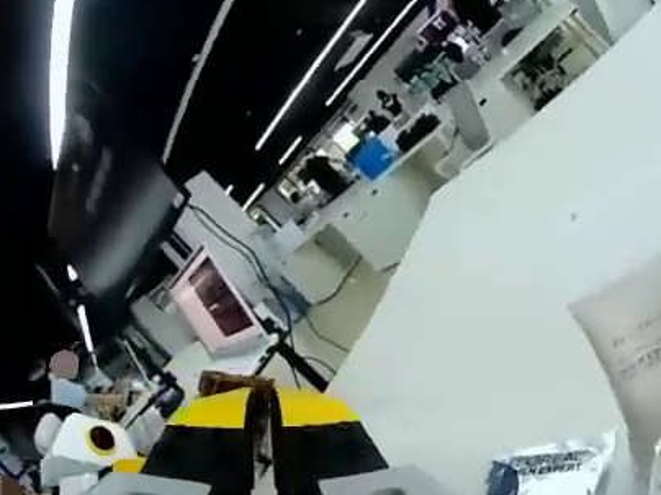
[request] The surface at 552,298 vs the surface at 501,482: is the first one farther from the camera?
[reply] yes
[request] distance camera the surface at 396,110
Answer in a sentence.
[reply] Along the camera's viewing axis, the surface at 396,110 is 5.497 m out.
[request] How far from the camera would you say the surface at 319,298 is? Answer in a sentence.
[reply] Seen from the camera, the surface at 319,298 lies at a depth of 3.880 m.
